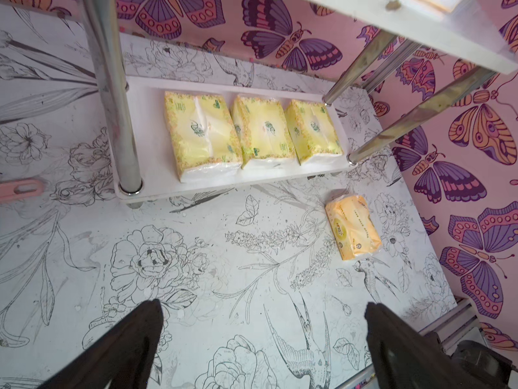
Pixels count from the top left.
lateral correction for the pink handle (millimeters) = left by 322
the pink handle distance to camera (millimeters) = 301
